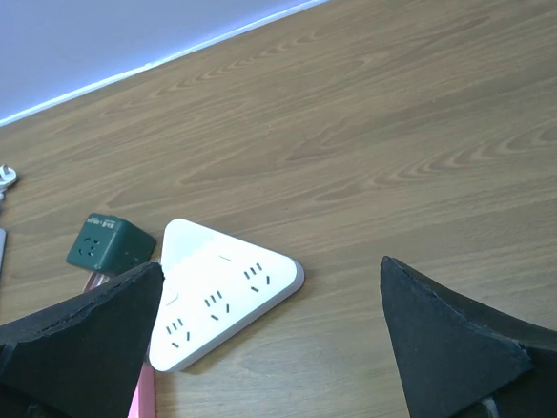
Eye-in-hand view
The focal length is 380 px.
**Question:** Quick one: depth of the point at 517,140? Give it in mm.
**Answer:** 327 mm

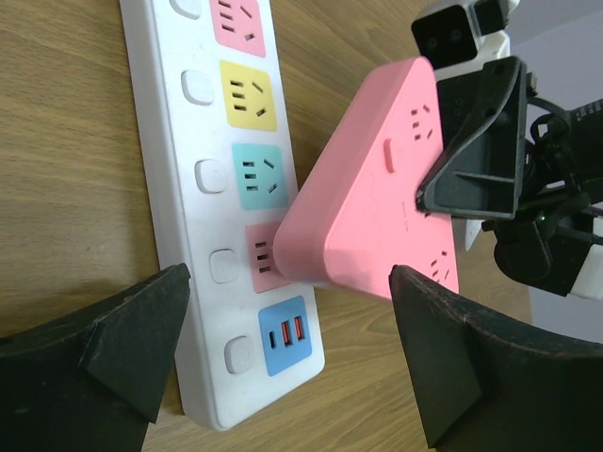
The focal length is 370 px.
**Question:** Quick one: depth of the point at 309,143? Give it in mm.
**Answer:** 272 mm

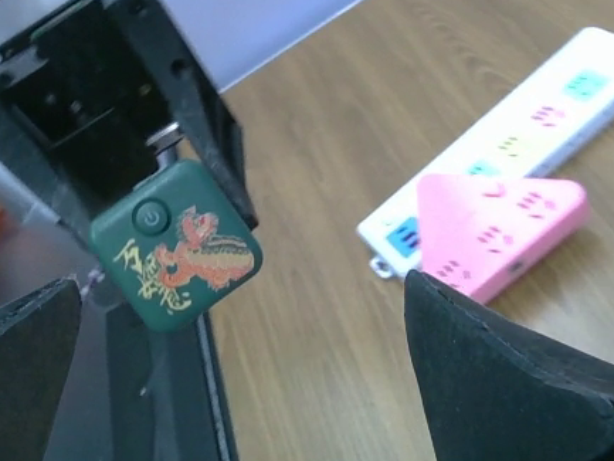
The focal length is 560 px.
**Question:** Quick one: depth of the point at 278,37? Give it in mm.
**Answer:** 862 mm

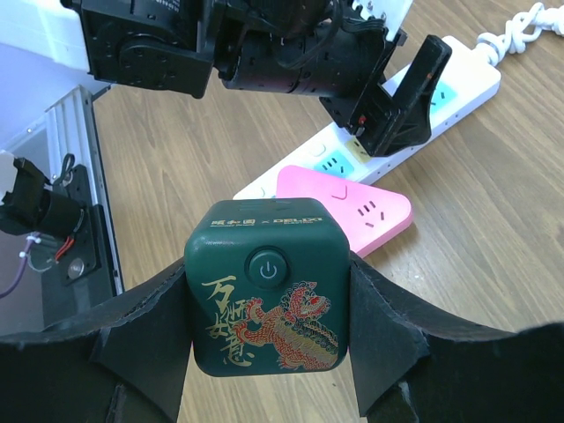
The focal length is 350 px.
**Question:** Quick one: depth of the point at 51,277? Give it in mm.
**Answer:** 519 mm

